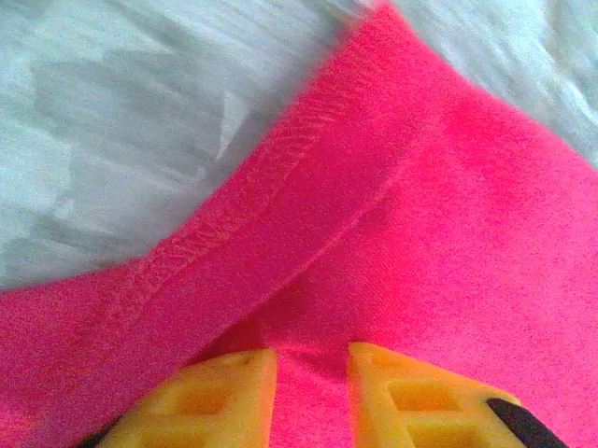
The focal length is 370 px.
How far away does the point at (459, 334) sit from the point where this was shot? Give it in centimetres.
Looks like 10.9 cm.
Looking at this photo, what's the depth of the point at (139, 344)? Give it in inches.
Depth: 2.8 in.
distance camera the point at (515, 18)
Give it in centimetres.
Estimated at 9.5 cm.
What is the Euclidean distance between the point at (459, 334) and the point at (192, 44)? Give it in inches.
approx 4.1 in
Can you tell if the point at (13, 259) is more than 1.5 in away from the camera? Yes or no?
Yes
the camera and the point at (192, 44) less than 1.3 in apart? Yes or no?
No
